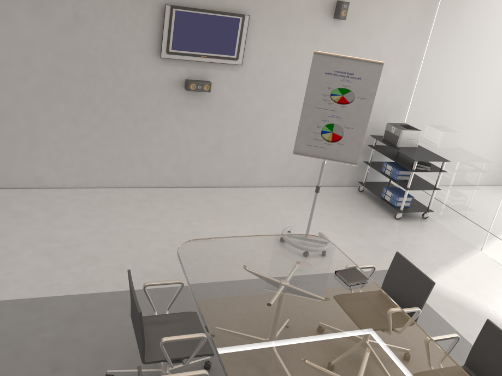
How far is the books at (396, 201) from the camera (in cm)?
655.7
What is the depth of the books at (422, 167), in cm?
624.2
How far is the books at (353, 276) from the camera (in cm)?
349.2
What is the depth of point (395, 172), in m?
6.537
